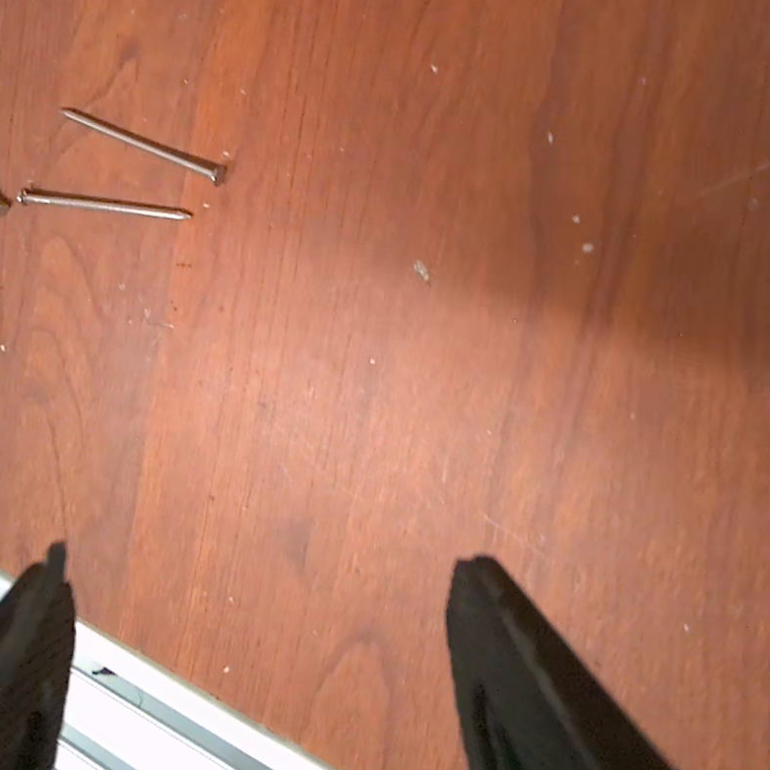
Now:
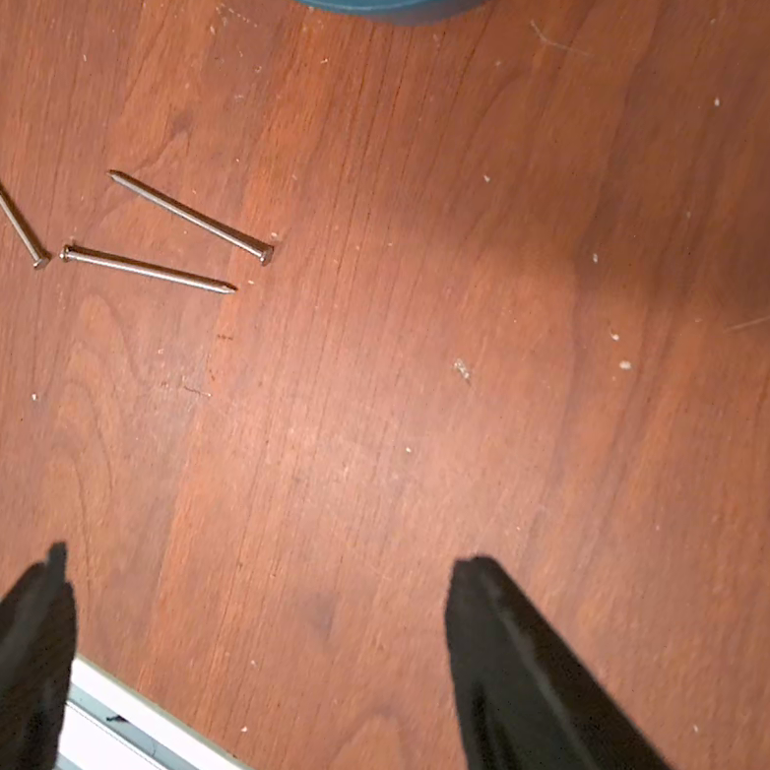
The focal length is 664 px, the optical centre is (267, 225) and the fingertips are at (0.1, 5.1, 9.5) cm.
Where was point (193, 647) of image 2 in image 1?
[171, 589]
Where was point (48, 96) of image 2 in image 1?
[0, 41]
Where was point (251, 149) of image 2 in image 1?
[198, 68]
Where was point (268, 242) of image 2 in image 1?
[220, 162]
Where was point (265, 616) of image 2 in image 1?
[240, 550]
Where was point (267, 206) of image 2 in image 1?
[217, 125]
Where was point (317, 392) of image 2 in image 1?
[278, 311]
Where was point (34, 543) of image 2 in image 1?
[10, 500]
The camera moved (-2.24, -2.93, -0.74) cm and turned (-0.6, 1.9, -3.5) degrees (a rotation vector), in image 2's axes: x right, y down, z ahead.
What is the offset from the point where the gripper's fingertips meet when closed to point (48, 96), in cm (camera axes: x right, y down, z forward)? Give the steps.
In image 1: (0, 41)
Lens distortion: small
Corrected for the turn = (0, 41) rotated by (0.6, -1.9, 3.5) degrees = (-15, 14)
Disparity in y = 14 - 96 = -82 px
Pixels from centre = 14 - 225 = -211 px
Depth = (focal length × move down - pixels from centre × move ahead) / disparity = (664 × (-2.93) - (-211) × (-0.74)) / (-82) = (-1945.52 - 156.14) / (-82) = -2101.66 / (-82) = 25.6 cm
Right of the camera ≈ -8.5 cm
Down from the camera ≈ -4.6 cm
Offset = (right, down, depth) - fingertips = (-8.5, -4.6, 25.6) - (0.1, 5.1, 9.5) = (-8.6, -9.7, 16.1) cm
Between the fingers? no
